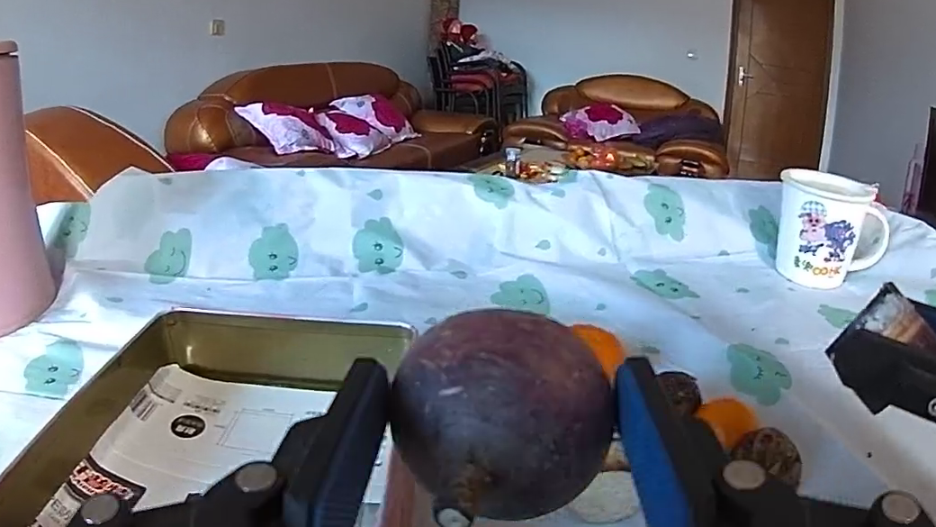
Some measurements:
Suppose the white cartoon mug gets flicked horizontally so it leaves the picture as soon as possible. Does it go right or left?
Answer:
right
If a flashlight at the large purple fruit at (x=503, y=409) were aimed straight at the white cartoon mug, which way across the photo would its beam point, left or right?
Answer:
right
In a depth visualization where nearer surfaces are drawn brighter, which would appear darker, the large purple fruit at (x=503, y=409) or the white cartoon mug?
Answer:
the white cartoon mug
